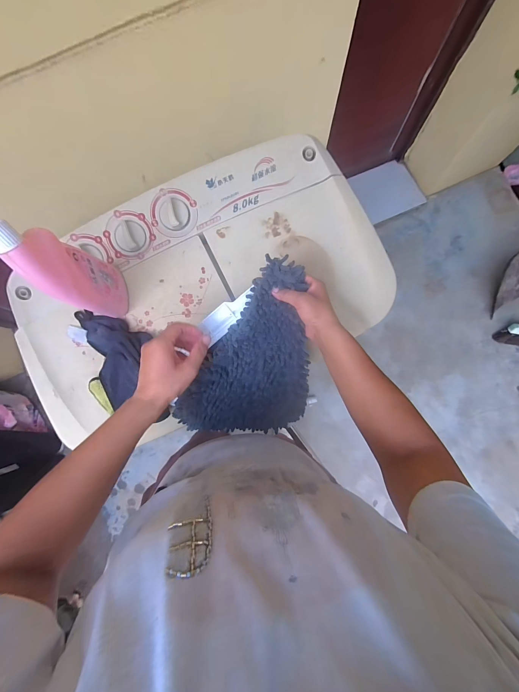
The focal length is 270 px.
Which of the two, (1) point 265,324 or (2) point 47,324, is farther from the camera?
(2) point 47,324

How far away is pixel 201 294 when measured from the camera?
515 millimetres

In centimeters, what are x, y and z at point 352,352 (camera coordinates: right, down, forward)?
(13.4, 0.9, 38.8)

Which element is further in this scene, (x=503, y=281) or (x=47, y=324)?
(x=503, y=281)

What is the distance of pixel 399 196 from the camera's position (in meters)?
1.50

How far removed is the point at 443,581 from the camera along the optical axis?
19.5 cm

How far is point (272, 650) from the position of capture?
0.16 meters

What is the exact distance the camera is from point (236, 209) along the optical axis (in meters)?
0.53

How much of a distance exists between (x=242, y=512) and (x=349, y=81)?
152.8cm

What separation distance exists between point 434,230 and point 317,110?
39.63 inches

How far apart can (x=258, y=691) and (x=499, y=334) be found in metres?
1.66

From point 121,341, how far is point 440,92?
4.819 feet

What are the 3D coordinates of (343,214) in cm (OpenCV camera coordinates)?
(16.3, -25.5, 52.5)

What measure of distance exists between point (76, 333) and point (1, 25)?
1.998 feet

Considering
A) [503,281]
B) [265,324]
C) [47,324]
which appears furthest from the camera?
[503,281]

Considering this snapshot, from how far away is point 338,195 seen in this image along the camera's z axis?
52.7 centimetres

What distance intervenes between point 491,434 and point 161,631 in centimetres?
172.7

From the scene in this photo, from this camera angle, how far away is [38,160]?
0.55m

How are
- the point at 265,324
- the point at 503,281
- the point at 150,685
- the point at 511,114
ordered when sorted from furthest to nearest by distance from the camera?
the point at 503,281
the point at 511,114
the point at 265,324
the point at 150,685

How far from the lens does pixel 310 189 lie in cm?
53.2

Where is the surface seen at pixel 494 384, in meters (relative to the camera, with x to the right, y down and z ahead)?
(1.189, 0.194, 1.362)

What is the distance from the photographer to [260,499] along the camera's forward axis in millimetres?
251

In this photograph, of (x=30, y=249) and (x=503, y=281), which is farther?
(x=503, y=281)
